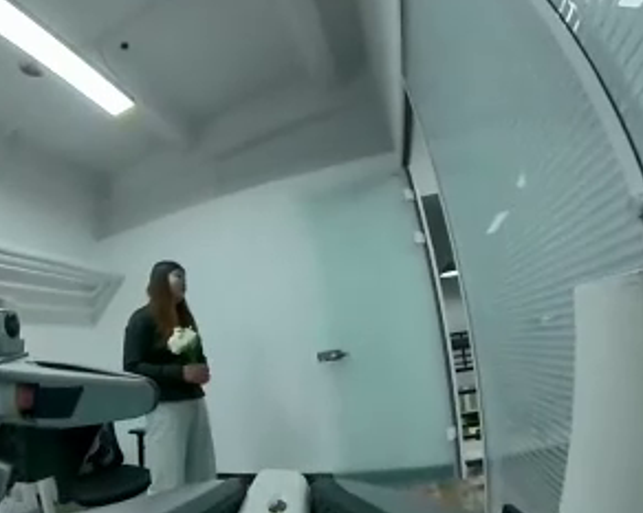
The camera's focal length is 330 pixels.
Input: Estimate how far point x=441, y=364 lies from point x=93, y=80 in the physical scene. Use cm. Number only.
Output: 290.7
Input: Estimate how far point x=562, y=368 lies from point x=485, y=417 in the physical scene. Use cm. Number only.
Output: 74.5
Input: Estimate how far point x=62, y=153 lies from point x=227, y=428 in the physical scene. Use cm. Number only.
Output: 317.2
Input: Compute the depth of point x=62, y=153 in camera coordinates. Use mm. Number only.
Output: 2823
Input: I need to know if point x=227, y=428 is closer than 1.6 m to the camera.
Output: no
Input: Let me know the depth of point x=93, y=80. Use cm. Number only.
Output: 170.9
